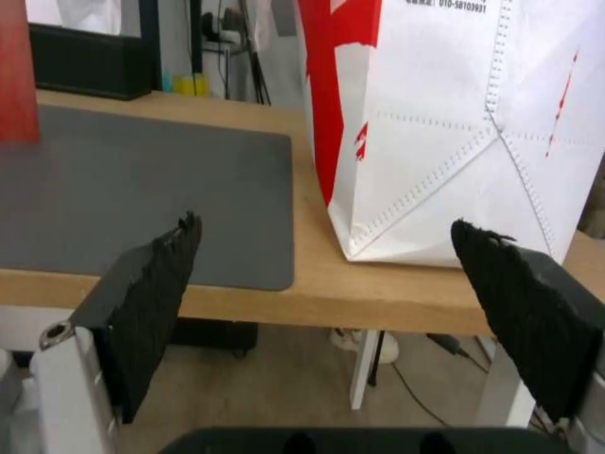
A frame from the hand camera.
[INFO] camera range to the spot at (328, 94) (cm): 26.5
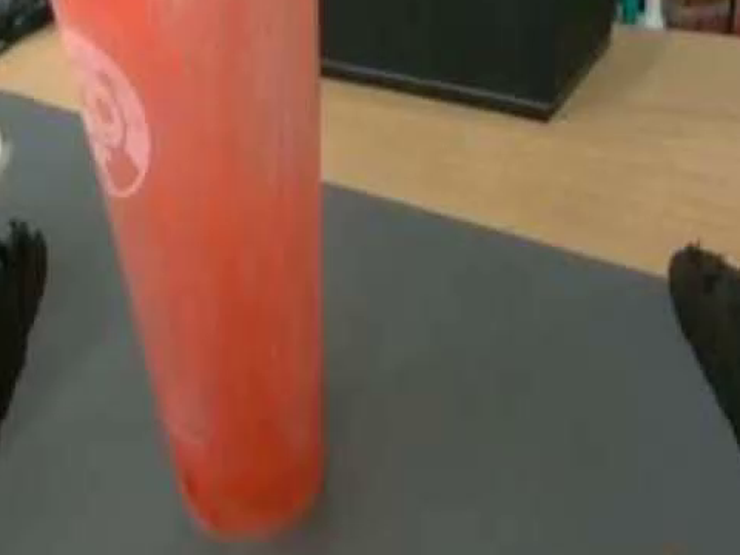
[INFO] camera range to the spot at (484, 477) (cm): 27.5
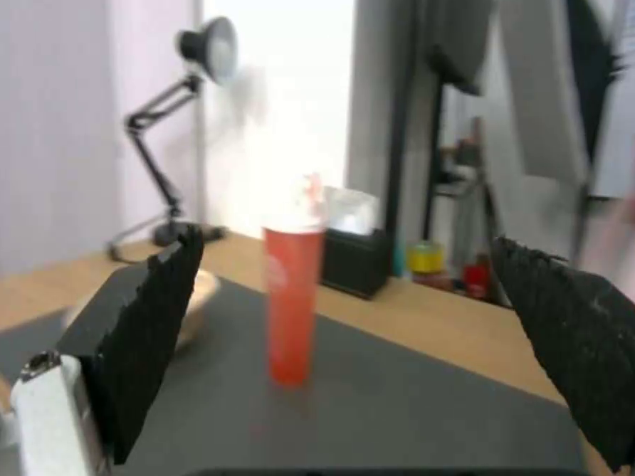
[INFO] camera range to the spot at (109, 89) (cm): 121.2
